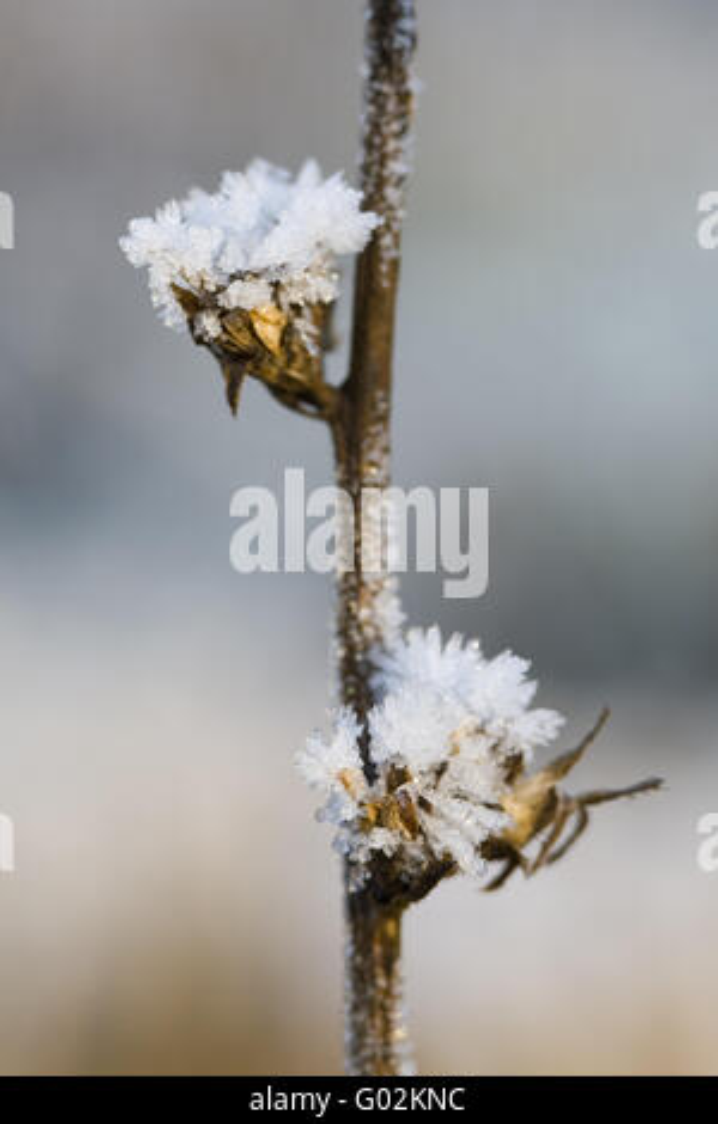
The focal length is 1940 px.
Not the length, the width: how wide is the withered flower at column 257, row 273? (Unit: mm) Probably around 14 mm.
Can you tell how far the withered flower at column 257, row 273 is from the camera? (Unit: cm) I'd estimate 10.8 cm.
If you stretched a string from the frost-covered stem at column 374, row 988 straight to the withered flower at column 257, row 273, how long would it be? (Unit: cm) approx 4.5 cm
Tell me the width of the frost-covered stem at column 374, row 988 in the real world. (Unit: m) I'd put it at 0.003 m.
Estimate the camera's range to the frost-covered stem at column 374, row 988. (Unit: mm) About 121 mm.
